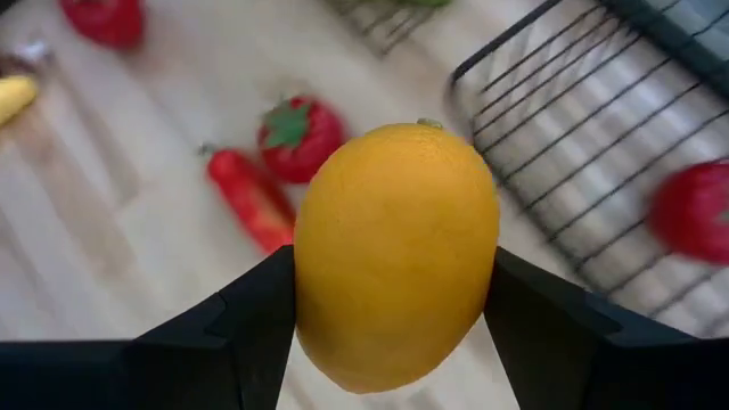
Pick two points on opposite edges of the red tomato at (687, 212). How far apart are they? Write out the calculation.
Physical span: about 5.6 cm
Endpoints: (687, 167), (687, 255)
Span in pixels = 255 - 167 = 88 px
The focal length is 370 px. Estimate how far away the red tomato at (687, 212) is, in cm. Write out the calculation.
Distance from the camera = focal length * physical span / span in pixels = 370 * 5.6 / 88 = 23.5 cm
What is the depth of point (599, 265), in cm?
27.4
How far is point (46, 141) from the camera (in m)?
0.366
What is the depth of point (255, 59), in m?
0.349
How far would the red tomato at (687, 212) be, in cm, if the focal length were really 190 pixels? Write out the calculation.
Distance from the camera = focal length * physical span / span in pixels = 190 * 5.6 / 88 = 12.1 cm
